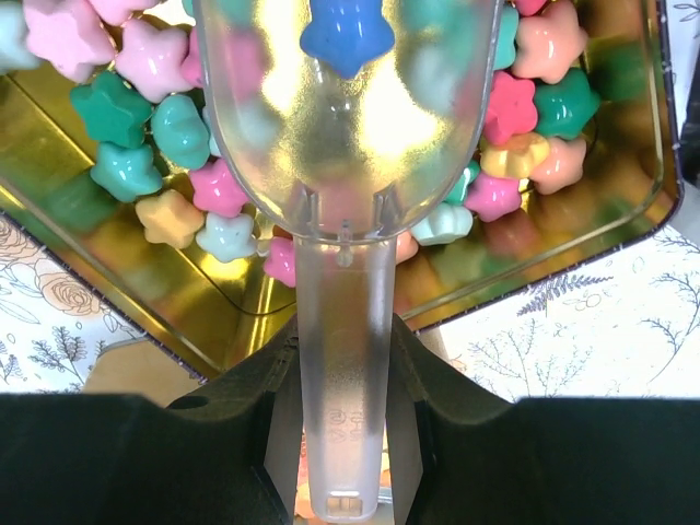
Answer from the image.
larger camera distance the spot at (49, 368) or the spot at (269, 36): The spot at (49, 368)
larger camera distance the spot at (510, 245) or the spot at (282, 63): The spot at (510, 245)
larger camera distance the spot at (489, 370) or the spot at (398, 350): The spot at (489, 370)
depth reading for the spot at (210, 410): 68 mm
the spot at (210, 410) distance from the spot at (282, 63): 61 mm
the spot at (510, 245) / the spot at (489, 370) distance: 114 mm
